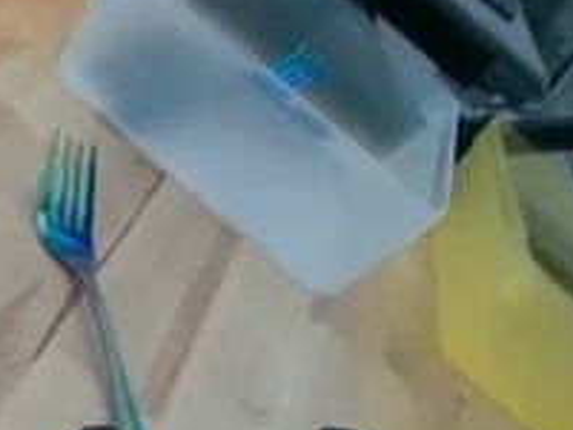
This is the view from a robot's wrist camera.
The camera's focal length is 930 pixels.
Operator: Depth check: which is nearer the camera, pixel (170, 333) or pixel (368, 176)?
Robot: Pixel (170, 333)
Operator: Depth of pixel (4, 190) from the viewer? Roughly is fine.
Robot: About 33 centimetres
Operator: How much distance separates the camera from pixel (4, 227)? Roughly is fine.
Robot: About 31 centimetres
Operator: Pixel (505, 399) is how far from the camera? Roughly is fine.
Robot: About 48 centimetres
